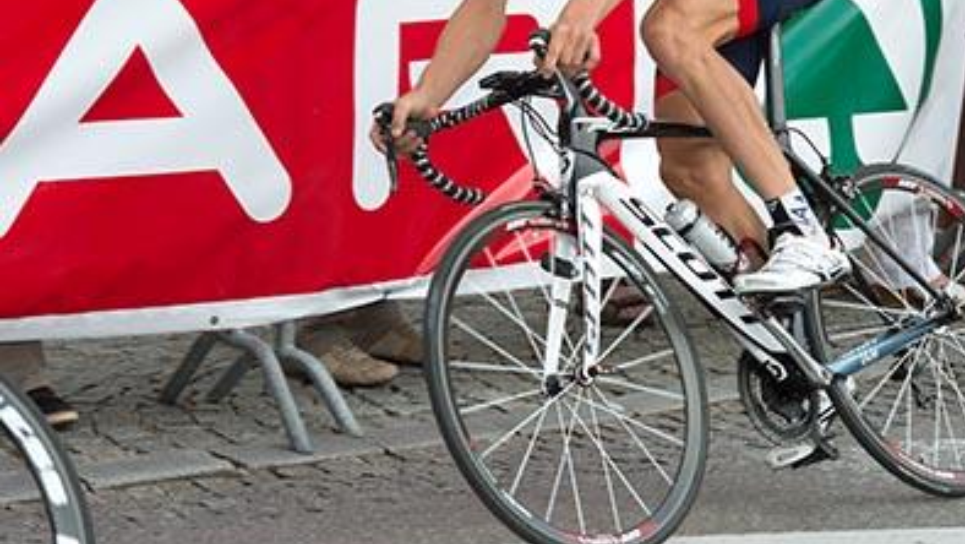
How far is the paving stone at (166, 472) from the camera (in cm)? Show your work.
Opposite edges: (81, 477), (226, 460)
True size: about 35.1 cm
Size in the image = sqrt((226 - 81)^2 + (477 - 460)^2) = 146 px
Focal length: about 5620 px
Depth = focal length * true size / size in the image = 5620 * 35.1 / 146 = 1351.1 cm
